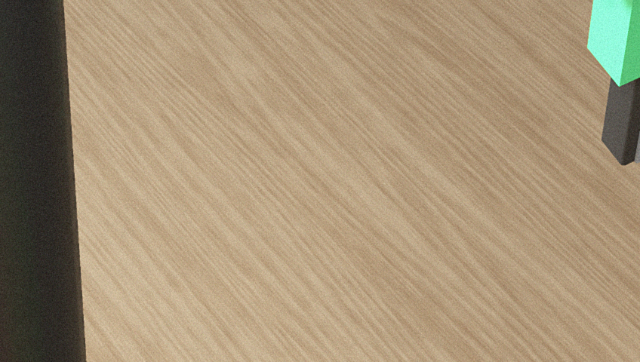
**Question:** Determine whether point column 521, row 274 is positioned at a distance of less than 10 ft from the camera.
**Answer:** yes

**Question:** Determine whether point column 380, row 16 is positioned at a distance of less than 4.5 ft from the camera.
**Answer:** no

**Question:** Determine whether point column 594, row 93 is positioned at a distance of less than 10 ft from the camera.
**Answer:** yes

